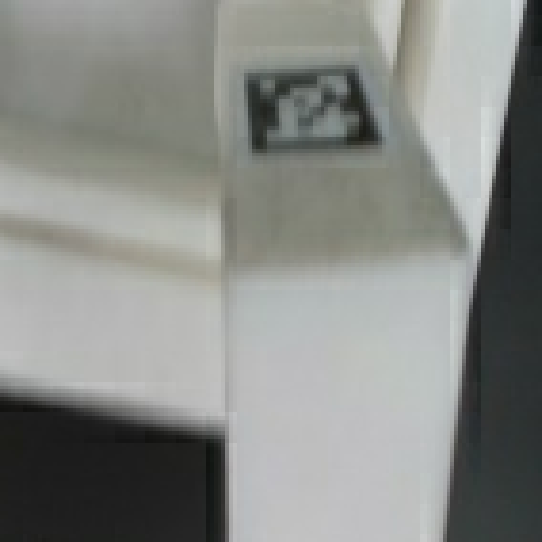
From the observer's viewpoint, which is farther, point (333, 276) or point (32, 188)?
point (32, 188)

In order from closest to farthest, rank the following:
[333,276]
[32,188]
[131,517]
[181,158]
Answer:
1. [333,276]
2. [32,188]
3. [181,158]
4. [131,517]

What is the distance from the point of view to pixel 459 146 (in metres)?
0.15

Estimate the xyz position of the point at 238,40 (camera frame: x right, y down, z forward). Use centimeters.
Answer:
(-0.6, -2.4, 11.2)

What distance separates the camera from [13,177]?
0.457ft

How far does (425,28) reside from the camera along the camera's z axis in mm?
141

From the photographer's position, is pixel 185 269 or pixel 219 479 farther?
pixel 219 479

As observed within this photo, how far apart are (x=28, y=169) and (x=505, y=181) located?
0.13 metres

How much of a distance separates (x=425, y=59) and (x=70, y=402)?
0.11 m

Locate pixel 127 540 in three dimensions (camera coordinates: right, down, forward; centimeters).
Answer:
(-4.5, 4.7, 18.8)

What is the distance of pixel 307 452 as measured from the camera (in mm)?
73

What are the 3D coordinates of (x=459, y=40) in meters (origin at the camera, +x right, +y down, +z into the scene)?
(0.044, -0.030, 0.142)

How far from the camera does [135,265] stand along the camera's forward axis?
144 millimetres

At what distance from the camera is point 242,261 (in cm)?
6.9

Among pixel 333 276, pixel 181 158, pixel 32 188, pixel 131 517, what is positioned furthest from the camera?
pixel 131 517

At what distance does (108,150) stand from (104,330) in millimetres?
29

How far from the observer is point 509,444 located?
195 millimetres

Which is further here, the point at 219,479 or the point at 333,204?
the point at 219,479

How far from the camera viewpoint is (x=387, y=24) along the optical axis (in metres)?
0.14

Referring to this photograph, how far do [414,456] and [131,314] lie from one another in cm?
8.8

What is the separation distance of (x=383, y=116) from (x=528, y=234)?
0.11 meters

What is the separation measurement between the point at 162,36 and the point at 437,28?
7.1 cm

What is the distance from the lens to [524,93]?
176 mm
